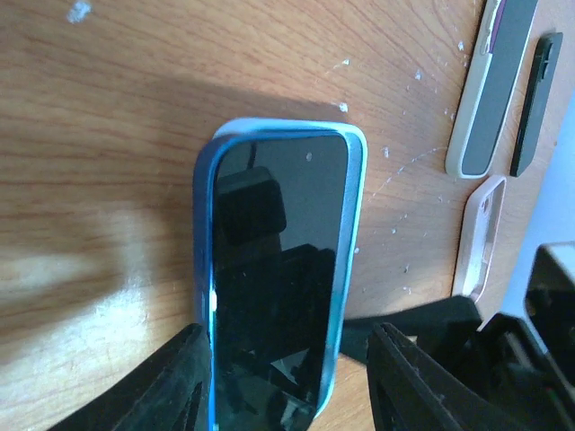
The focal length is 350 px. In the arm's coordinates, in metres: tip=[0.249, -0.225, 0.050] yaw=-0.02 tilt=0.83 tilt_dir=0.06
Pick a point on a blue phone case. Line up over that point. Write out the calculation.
Blue phone case: pixel (204, 270)
Where the gripper would land: (214, 296)
Error right in the image ≈ -0.001 m
Error up in the image ≈ 0.010 m
Image right, in the arm's axes = (cos(yaw), sin(yaw)) = (cos(-0.02), sin(-0.02)) = (1.000, -0.020)
Image up, in the arm's axes = (-sin(yaw), cos(yaw)) = (0.020, 1.000)
Move = error right × image right + error up × image up = -0.001 × (1.000, -0.020) + 0.010 × (0.020, 1.000) = (-0.001, 0.010) m
Goal = tip + move = (0.249, -0.225) + (-0.001, 0.010) = (0.248, -0.215) m
Length of the move = √((-0.001)² + 0.010²) = 0.010 m
Lined up before moving (within 0.02 m)? 0.010 < 0.02, so yes
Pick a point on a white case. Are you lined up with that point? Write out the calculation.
White case: pixel (460, 163)
Where the gripper would land: (214, 296)
Error right in the image ≈ 0.204 m
Error up in the image ≈ 0.012 m
Image right, in the arm's axes = (cos(yaw), sin(yaw)) = (cos(-0.02), sin(-0.02)) = (1.000, -0.020)
Image up, in the arm's axes = (-sin(yaw), cos(yaw)) = (0.020, 1.000)
Move = error right × image right + error up × image up = 0.204 × (1.000, -0.020) + 0.012 × (0.020, 1.000) = (0.204, 0.008) m
Goal = tip + move = (0.249, -0.225) + (0.204, 0.008) = (0.453, -0.217) m
Length of the move = √(0.204² + 0.008²) = 0.204 m
Lined up (within 0.02 m)? 0.204 ≥ 0.02, so no
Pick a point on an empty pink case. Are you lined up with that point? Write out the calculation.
Empty pink case: pixel (467, 243)
Where the gripper would land: (214, 296)
Error right in the image ≈ 0.274 m
Error up in the image ≈ -0.076 m (as if seen from straight overhead; perspective puts the point's pixel above the landing spot)
Image right, in the arm's axes = (cos(yaw), sin(yaw)) = (cos(-0.02), sin(-0.02)) = (1.000, -0.020)
Image up, in the arm's axes = (-sin(yaw), cos(yaw)) = (0.020, 1.000)
Move = error right × image right + error up × image up = 0.274 × (1.000, -0.020) + (-0.076) × (0.020, 1.000) = (0.272, -0.081) m
Goal = tip + move = (0.249, -0.225) + (0.272, -0.081) = (0.521, -0.306) m
Length of the move = √(0.272² + (-0.081)²) = 0.284 m
Lined up (within 0.02 m)? 0.284 ≥ 0.02, so no
